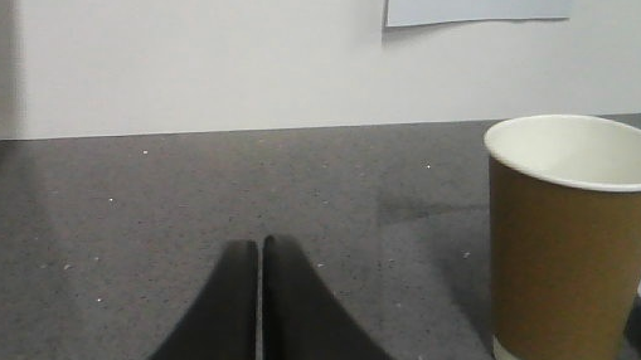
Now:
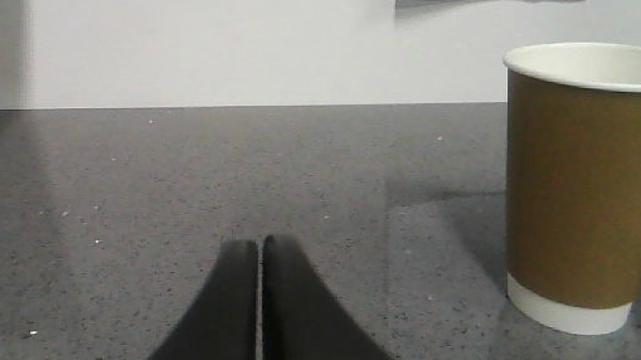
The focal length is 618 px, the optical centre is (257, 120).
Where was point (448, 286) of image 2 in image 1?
[437, 345]
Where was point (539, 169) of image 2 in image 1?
[521, 249]
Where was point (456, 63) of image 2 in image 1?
[443, 83]
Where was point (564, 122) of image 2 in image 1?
[544, 212]
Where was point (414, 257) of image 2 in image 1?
[405, 311]
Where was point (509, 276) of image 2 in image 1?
[494, 338]
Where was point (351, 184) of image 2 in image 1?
[343, 224]
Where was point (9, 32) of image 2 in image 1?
[1, 64]
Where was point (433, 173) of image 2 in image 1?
[422, 208]
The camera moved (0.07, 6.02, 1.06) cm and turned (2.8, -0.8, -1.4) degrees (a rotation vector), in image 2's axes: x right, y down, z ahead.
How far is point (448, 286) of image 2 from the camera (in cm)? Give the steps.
Match in image 1: (437, 345)
Lens distortion: small
With the camera's turn undone = (437, 345) rotated by (-2.8, 0.8, 1.4) degrees = (444, 385)
Disparity in y = 385 − 286 = 99 px
Pixels from centre = 385 − 120 = 265 px
Depth = (focal length × move down − pixels from centre × move ahead) ÷ disparity = (618 × 6.02 − 265 × 1.06) ÷ 99 = (3720.36 − 280.9) ÷ 99 = 3439.46 ÷ 99 = 34.7 cm
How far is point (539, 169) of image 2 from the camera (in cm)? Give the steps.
Match in image 1: (521, 249)
Lens distortion: small
With the camera's turn undone = (521, 249) rotated by (-2.8, 0.8, 1.4) degrees = (531, 288)
Disparity in y = 288 − 169 = 119 px
Pixels from centre = 288 − 120 = 168 px
Depth = (focal length × move down − pixels from centre × move ahead) ÷ disparity = (618 × 6.02 − 168 × 1.06) ÷ 119 = (3720.36 − 178.08) ÷ 119 = 3542.28 ÷ 119 = 29.8 cm
